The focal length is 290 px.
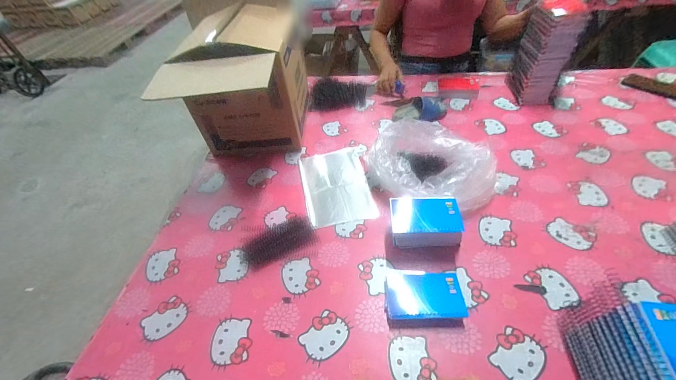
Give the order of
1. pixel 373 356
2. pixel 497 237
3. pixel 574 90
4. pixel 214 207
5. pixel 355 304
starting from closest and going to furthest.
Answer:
pixel 373 356 < pixel 355 304 < pixel 497 237 < pixel 214 207 < pixel 574 90

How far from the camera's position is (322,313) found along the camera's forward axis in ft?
1.842

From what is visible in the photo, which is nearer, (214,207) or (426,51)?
(214,207)

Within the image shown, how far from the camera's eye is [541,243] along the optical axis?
627 mm

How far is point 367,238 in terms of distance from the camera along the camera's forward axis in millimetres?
670

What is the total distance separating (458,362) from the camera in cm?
48.3

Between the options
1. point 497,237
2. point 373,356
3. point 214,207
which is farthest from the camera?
point 214,207

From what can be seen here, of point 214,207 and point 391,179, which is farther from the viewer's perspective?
point 214,207

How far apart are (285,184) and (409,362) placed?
0.518m

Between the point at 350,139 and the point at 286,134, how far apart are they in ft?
0.678

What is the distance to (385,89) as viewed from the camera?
3.589 feet

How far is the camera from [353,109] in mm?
1061

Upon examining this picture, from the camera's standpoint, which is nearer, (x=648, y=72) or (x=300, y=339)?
(x=300, y=339)

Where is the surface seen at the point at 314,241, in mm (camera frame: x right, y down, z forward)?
(-54, 119, 676)

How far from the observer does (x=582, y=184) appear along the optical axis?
722mm

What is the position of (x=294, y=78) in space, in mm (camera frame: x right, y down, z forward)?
(-127, -326, 856)

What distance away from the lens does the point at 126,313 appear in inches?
23.64

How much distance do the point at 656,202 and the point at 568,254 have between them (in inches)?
11.06

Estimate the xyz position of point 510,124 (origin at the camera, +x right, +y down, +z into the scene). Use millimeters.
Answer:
(543, -208, 922)

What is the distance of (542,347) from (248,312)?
52.7 cm

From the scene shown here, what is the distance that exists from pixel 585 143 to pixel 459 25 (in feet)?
1.976

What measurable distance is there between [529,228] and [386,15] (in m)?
0.952

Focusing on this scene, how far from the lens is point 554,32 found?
0.844 m
